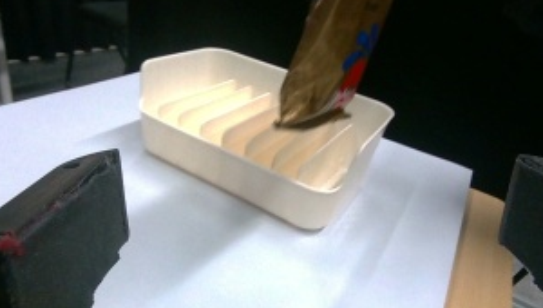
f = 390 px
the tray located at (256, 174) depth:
33.6 centimetres
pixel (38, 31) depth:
208.9 centimetres
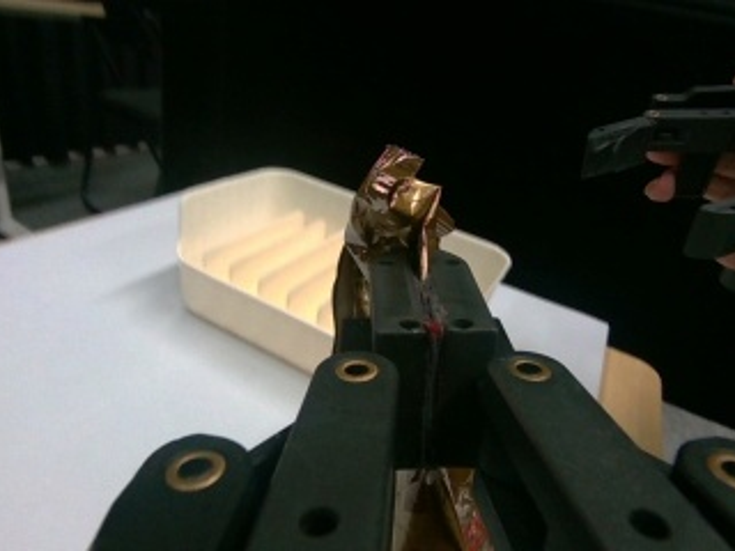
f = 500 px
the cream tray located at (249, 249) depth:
37.9 centimetres
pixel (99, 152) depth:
225.1 centimetres
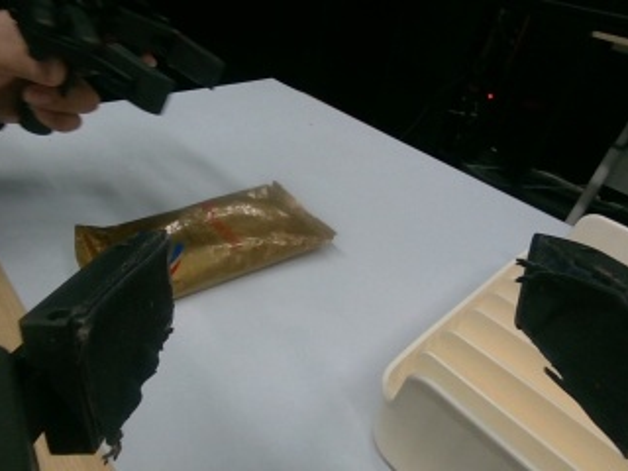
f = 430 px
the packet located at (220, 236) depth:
34.5 centimetres
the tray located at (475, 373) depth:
22.9 centimetres
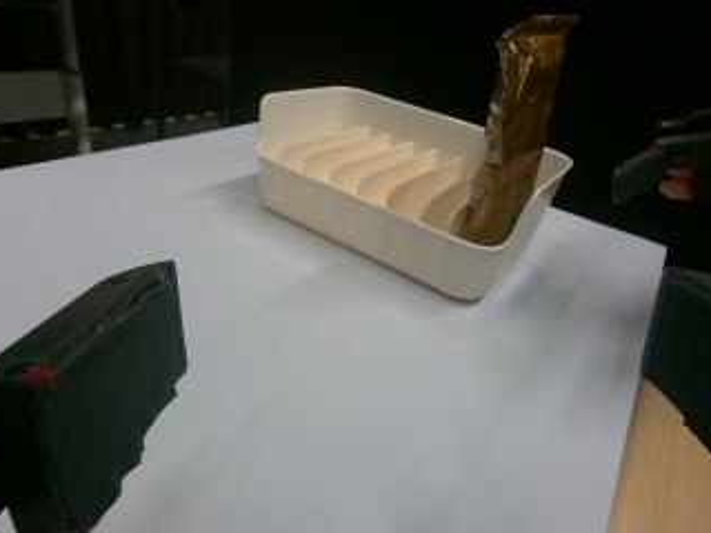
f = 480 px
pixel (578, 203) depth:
79.7 centimetres
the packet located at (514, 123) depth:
29.0 centimetres
